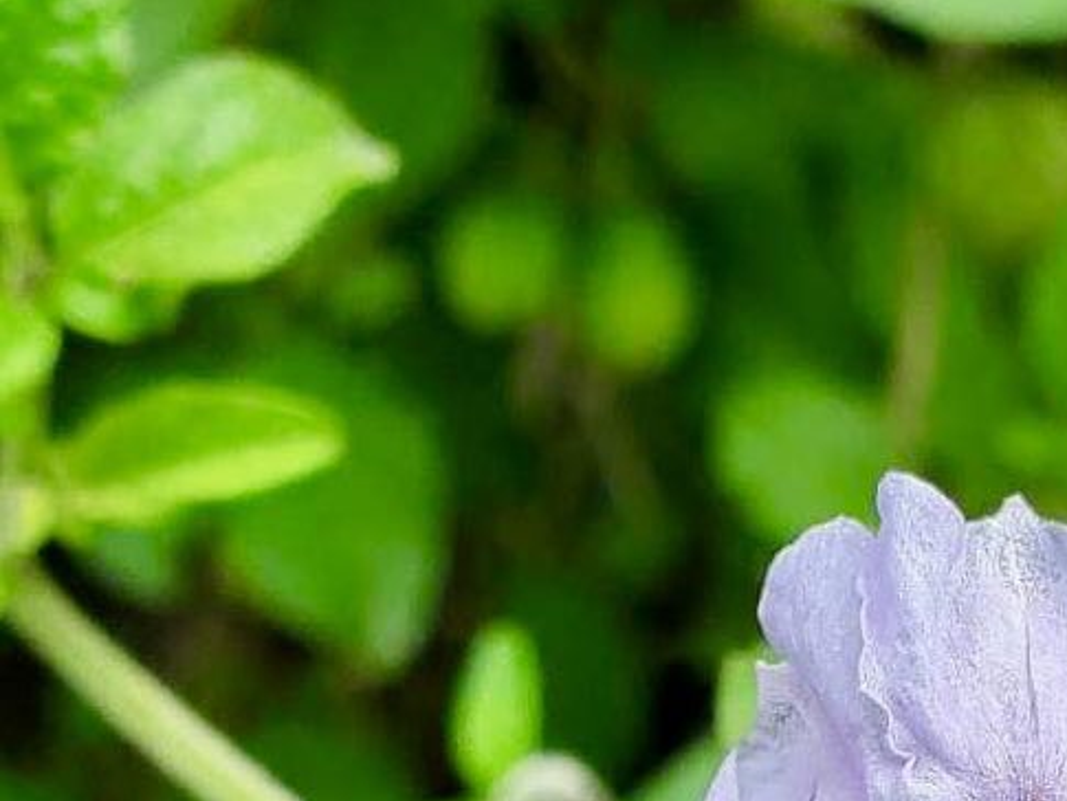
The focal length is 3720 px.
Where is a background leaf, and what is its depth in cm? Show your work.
Position in the image: (212, 177)
Edge pixels: (58, 229), (357, 128)
Size in pixels = √((357 − 58)² + (229 − 128)²) = 316 px
Real size ≈ 1.5 cm
Distance from the camera = focal length × real size / size in pixels = 3720 × 1.5 / 316 = 17.7 cm
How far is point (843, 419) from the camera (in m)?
0.25
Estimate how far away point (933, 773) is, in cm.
13.5
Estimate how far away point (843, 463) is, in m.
0.25
